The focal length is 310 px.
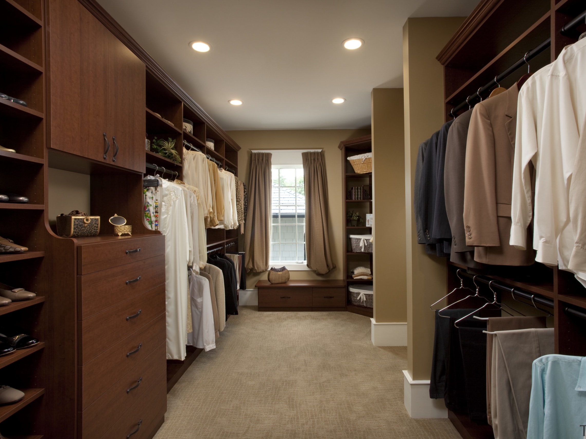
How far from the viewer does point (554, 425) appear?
0.89m

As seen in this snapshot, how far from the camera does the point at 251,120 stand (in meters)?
4.38

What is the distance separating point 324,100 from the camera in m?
3.61

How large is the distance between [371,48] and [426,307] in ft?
6.67

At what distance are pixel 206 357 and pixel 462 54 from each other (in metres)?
3.17

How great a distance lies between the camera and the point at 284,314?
4.23m

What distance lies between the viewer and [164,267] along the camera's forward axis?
1.95 m

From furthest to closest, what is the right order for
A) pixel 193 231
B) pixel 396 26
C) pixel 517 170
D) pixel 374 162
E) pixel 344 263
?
pixel 344 263
pixel 374 162
pixel 193 231
pixel 396 26
pixel 517 170

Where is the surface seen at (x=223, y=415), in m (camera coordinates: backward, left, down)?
(-2.03, 0.46, 1.29)

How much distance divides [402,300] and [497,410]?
200 centimetres

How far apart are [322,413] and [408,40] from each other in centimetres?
257

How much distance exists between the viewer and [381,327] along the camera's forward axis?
3.15 metres

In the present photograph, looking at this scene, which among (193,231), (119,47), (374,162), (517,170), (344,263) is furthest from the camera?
(344,263)

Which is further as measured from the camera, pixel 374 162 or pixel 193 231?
pixel 374 162

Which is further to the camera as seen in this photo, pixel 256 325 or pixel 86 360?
pixel 256 325

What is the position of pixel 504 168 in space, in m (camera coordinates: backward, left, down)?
(-1.28, -0.91, -0.22)

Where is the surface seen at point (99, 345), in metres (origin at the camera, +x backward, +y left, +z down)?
(-1.35, 0.83, 0.54)

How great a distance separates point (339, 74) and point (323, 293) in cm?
281

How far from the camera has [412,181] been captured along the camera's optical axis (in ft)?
6.61

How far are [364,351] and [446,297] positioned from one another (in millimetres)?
1326

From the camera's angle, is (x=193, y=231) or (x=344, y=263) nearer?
(x=193, y=231)

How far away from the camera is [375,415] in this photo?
1976mm

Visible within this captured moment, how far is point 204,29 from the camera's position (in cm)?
219
